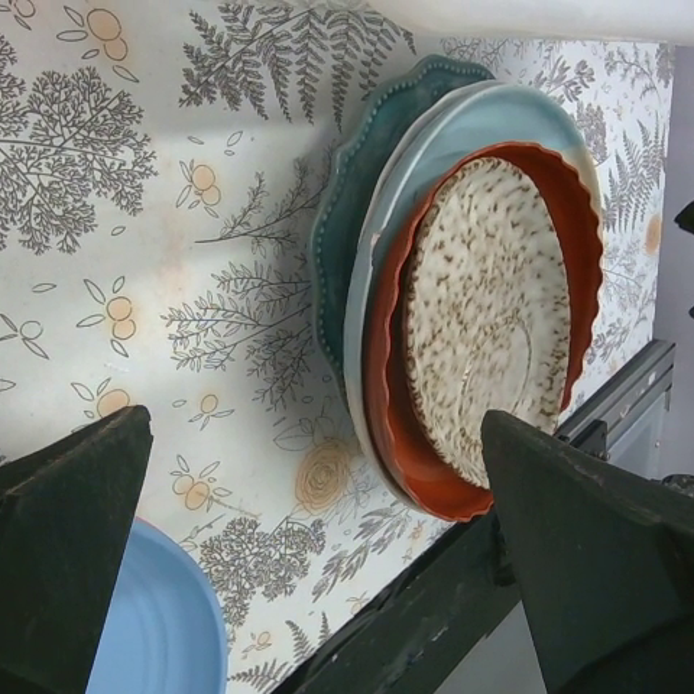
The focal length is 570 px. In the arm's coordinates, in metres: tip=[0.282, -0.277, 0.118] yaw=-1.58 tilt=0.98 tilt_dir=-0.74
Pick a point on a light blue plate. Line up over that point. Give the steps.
Light blue plate: pixel (162, 642)
Spot straight below the gripper: (137, 360)
Gap right in the picture ≈ -0.012 m (measured parallel to the ground, though from here the point appears right of the landing spot)
Gap up in the picture ≈ -0.102 m
Picture right, in the arm's axes = (cos(yaw), sin(yaw)) = (cos(-1.58), sin(-1.58)) = (-0.009, -1.000)
Picture up, in the arm's axes = (-sin(yaw), cos(yaw)) = (1.000, -0.009)
Move = gap right · picture right + gap up · picture up = -0.012 · (-0.009, -1.000) + (-0.102) · (1.000, -0.009) = (-0.102, 0.013) m
New position = tip + move = (0.282, -0.277) + (-0.102, 0.013) = (0.180, -0.264) m
Distance to move = √((-0.102)² + 0.013²) = 0.103 m
Lined up before moving (within 0.02 m)? 0.103 ≥ 0.02, so no
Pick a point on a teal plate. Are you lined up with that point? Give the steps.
Teal plate: pixel (399, 101)
Spot straight below the gripper: (137, 360)
Gap right in the picture ≈ 0.115 m
Gap up in the picture ≈ 0.104 m
Picture right, in the arm's axes = (cos(yaw), sin(yaw)) = (cos(-1.58), sin(-1.58)) = (-0.009, -1.000)
Picture up, in the arm's axes = (-sin(yaw), cos(yaw)) = (1.000, -0.009)
Move = gap right · picture right + gap up · picture up = 0.115 · (-0.009, -1.000) + 0.104 · (1.000, -0.009) = (0.103, -0.116) m
New position = tip + move = (0.282, -0.277) + (0.103, -0.116) = (0.385, -0.393) m
Distance to move = √(0.103² + (-0.116)²) = 0.155 m
Lined up (within 0.02 m)? 0.155 ≥ 0.02, so no
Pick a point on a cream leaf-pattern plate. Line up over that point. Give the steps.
Cream leaf-pattern plate: pixel (486, 302)
Spot straight below the gripper: (137, 360)
Gap right in the picture ≈ 0.132 m
Gap up in the picture ≈ 0.017 m
Picture right, in the arm's axes = (cos(yaw), sin(yaw)) = (cos(-1.58), sin(-1.58)) = (-0.009, -1.000)
Picture up, in the arm's axes = (-sin(yaw), cos(yaw)) = (1.000, -0.009)
Move = gap right · picture right + gap up · picture up = 0.132 · (-0.009, -1.000) + 0.017 · (1.000, -0.009) = (0.016, -0.132) m
New position = tip + move = (0.282, -0.277) + (0.016, -0.132) = (0.298, -0.409) m
Distance to move = √(0.016² + (-0.132)²) = 0.133 m
Lined up before moving (within 0.02 m)? 0.133 ≥ 0.02, so no
